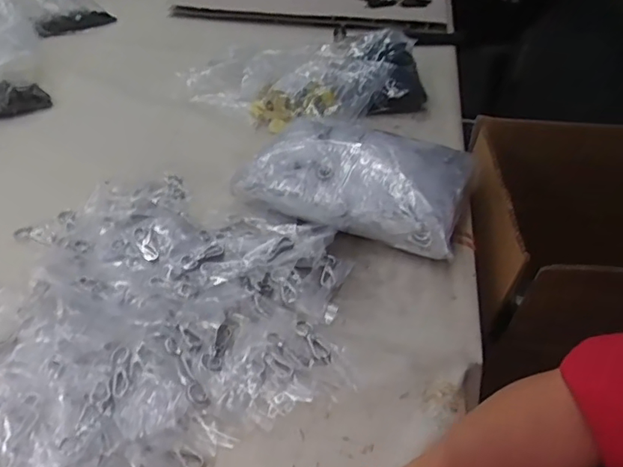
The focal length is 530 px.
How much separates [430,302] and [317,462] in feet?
0.66

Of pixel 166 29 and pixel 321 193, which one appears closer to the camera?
pixel 321 193

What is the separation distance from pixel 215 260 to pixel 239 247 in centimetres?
2.9

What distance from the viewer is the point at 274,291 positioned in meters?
0.52

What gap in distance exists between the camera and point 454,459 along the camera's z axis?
308 millimetres

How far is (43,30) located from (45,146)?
14.34 inches

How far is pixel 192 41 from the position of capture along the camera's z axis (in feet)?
3.62

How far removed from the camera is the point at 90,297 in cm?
46.4

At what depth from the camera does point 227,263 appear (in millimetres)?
521

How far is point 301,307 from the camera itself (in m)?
0.49

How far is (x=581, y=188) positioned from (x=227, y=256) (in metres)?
0.53

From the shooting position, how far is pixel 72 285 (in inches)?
18.67

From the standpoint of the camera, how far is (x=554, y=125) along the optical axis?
69.1 cm

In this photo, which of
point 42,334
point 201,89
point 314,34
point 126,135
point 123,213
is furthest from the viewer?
point 314,34

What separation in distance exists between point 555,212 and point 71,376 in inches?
26.36

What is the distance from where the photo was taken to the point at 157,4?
1132mm

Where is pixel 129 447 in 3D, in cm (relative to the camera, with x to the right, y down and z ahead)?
(-12.7, 14.9, 36.7)

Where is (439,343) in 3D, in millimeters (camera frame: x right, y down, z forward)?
(115, 100, 476)

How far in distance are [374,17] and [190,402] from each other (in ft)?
2.85

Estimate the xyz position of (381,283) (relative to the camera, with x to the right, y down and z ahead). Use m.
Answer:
(0.072, 0.051, 0.538)

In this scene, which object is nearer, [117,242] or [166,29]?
[117,242]

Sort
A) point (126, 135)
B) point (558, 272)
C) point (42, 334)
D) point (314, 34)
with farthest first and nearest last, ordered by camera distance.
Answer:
point (314, 34)
point (126, 135)
point (558, 272)
point (42, 334)

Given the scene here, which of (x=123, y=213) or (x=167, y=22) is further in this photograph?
(x=167, y=22)
